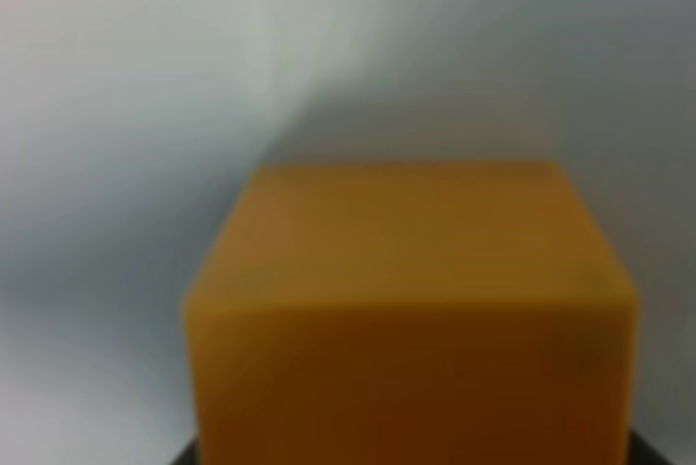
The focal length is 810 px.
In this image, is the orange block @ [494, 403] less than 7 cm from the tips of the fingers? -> yes
